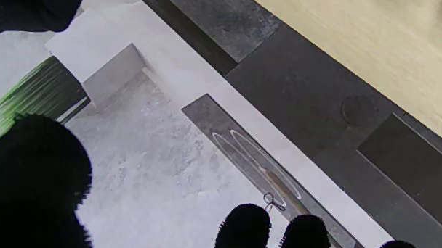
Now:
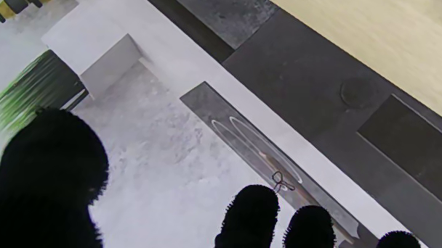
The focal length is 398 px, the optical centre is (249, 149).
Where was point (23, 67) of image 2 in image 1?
[26, 72]
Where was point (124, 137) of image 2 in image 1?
[125, 146]
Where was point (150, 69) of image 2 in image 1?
[153, 80]
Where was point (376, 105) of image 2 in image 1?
[376, 124]
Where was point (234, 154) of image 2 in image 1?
[234, 167]
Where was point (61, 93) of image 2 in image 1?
[63, 100]
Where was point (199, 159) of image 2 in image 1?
[198, 172]
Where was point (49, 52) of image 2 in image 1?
[53, 58]
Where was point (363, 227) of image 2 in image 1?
[360, 245]
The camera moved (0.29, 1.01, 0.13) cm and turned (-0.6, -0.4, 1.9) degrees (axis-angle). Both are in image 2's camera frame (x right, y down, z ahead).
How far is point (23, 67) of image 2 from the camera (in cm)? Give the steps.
Match in image 1: (26, 72)
Lens distortion: small
Without the rotation = (26, 72) rotated by (0.6, 0.4, -1.9) degrees = (27, 75)
Parallax in y = 75 − 67 = 8 px, too small to triangulate
Estimated depth ≈ 49.5 cm
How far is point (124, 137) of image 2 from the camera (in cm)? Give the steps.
Match in image 1: (125, 146)
Lens distortion: small
Without the rotation = (125, 146) rotated by (0.6, 0.4, -1.9) degrees = (128, 146)
Parallax in y = 146 − 137 = 9 px, too small to triangulate
Estimated depth ≈ 45.7 cm
